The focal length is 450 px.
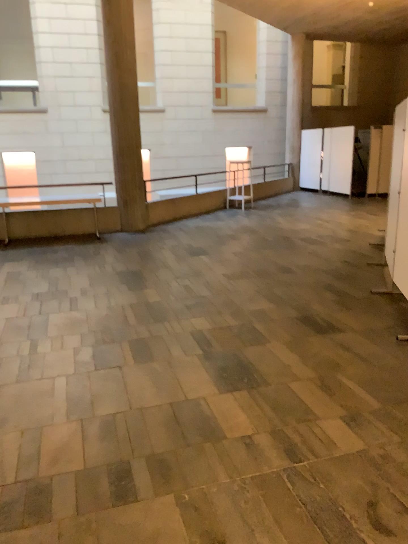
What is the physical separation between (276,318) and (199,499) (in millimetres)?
2223

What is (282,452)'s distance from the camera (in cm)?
232

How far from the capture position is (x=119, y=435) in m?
2.49

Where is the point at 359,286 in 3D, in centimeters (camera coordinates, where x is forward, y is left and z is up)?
(484, -166, -22)

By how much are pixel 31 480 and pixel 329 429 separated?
155 cm

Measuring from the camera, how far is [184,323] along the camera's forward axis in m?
4.03

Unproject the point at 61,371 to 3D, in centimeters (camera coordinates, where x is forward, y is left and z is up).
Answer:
(322, 100, -75)

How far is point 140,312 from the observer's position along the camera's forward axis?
4293 millimetres

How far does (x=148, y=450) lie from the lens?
237 centimetres

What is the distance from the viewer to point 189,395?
9.50ft

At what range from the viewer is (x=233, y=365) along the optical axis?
128 inches

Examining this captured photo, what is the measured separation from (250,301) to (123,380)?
1784mm

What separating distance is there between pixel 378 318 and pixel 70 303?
293 centimetres

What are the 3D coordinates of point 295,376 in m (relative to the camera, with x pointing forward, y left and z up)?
(3.07, -0.62, -0.74)

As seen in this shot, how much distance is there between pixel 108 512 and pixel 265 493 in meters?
0.70

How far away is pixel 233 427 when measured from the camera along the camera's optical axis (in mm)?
2549

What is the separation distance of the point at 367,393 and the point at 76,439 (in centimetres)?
176

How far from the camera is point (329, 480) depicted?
6.95ft
